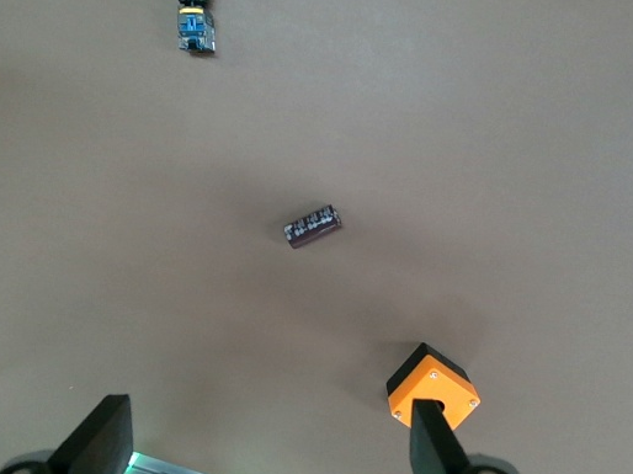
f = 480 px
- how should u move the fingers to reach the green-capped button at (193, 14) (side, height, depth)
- Approximately 10.0 cm left, 24.6 cm up and 34.3 cm forward.
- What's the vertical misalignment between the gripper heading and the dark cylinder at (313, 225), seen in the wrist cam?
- Just 2.9 cm up.
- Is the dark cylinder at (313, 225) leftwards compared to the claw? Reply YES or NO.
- NO.
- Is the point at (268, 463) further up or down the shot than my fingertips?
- The point at (268, 463) is further down in the shot.
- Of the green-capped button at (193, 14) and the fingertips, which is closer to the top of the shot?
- The green-capped button at (193, 14) is nearer the top of the shot than the fingertips.
